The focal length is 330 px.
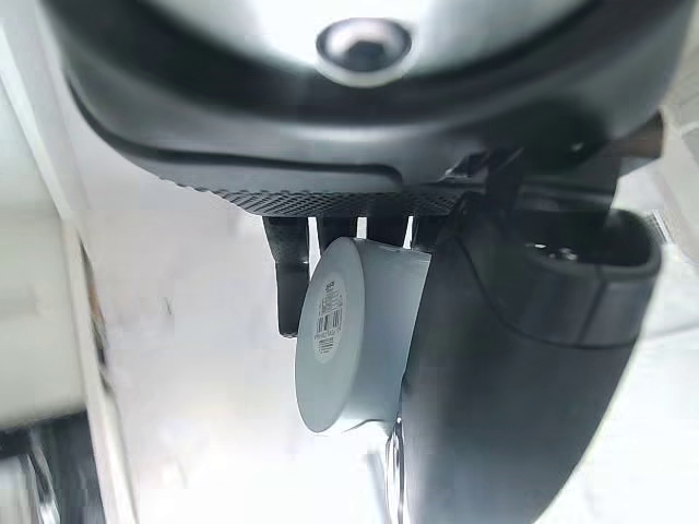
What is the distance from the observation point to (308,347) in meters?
0.119

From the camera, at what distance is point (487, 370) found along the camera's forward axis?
6.3cm

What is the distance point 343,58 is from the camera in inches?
1.91

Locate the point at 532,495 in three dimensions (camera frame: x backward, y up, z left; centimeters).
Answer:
(-6.6, -4.4, -3.3)

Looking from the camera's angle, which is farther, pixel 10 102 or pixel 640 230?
pixel 10 102

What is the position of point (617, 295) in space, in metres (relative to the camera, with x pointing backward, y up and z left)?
(-0.053, -0.003, -0.041)

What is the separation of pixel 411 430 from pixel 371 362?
1.9 centimetres

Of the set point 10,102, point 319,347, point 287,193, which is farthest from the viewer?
point 10,102

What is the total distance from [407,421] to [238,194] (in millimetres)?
69

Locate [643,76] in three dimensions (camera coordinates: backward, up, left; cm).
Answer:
(-5.2, 3.1, -4.4)

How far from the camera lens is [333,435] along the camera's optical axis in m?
0.091

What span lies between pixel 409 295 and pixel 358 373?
0.99 inches

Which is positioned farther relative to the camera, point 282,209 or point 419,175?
point 282,209

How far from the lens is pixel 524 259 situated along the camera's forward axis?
0.054 m

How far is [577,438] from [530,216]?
0.141 feet

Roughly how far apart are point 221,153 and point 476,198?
0.047m

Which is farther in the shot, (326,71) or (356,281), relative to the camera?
(356,281)

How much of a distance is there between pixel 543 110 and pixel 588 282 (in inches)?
1.10

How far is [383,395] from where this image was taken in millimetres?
87

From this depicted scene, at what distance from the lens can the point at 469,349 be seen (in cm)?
6.5

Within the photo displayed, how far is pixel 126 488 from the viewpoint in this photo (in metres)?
1.063

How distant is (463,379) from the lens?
6.7cm

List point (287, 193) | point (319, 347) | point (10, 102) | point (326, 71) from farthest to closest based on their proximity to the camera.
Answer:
point (10, 102) > point (319, 347) > point (287, 193) > point (326, 71)
